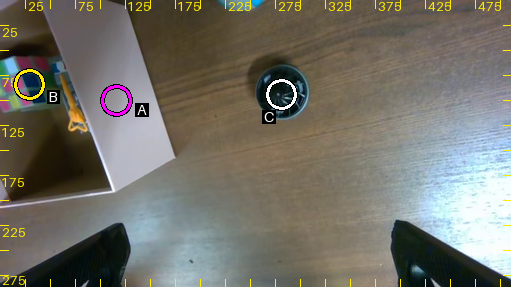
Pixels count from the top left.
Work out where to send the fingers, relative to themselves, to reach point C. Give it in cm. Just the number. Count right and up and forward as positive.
(2.6, 0.9, 17.9)
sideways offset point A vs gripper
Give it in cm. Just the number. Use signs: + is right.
-14.6
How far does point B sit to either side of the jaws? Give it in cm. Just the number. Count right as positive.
-27.0
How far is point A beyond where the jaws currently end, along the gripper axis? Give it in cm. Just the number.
19.3
